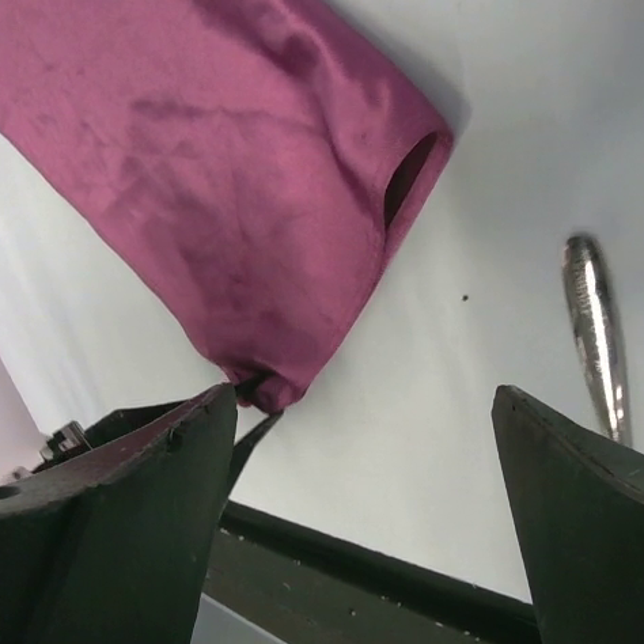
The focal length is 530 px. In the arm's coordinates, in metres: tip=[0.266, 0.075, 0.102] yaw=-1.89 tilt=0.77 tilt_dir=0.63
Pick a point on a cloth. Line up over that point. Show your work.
Cloth: at (243, 148)
Where the gripper would land: (520, 277)
Offset right in the picture: about -0.161 m
Offset up in the picture: about 0.038 m
Picture right, in the arm's axes = (cos(yaw), sin(yaw)) = (cos(-1.89), sin(-1.89)) = (-0.314, -0.949)
Picture up, in the arm's axes = (-sin(yaw), cos(yaw)) = (0.949, -0.314)
Move = offset right * picture right + offset up * picture up = -0.161 * (-0.314, -0.949) + 0.038 * (0.949, -0.314) = (0.087, 0.141) m
Goal = tip + move = (0.266, 0.075) + (0.087, 0.141) = (0.353, 0.216) m
Length of the move = sqrt(0.087^2 + 0.141^2) = 0.166 m
Lined up already (within 0.02 m)? 0.166 >= 0.02, so no
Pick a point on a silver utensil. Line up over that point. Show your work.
Silver utensil: at (597, 333)
Where the gripper would land: (520, 277)
Offset right in the picture: about 0.036 m
Offset up in the picture: about -0.016 m
Picture right, in the arm's axes = (cos(yaw), sin(yaw)) = (cos(-1.89), sin(-1.89)) = (-0.314, -0.949)
Picture up, in the arm's axes = (-sin(yaw), cos(yaw)) = (0.949, -0.314)
Move = offset right * picture right + offset up * picture up = 0.036 * (-0.314, -0.949) + (-0.016) * (0.949, -0.314) = (-0.026, -0.029) m
Goal = tip + move = (0.266, 0.075) + (-0.026, -0.029) = (0.240, 0.046) m
Length of the move = sqrt((-0.026)^2 + (-0.029)^2) = 0.039 m
Lined up already (within 0.02 m)? 0.039 >= 0.02, so no
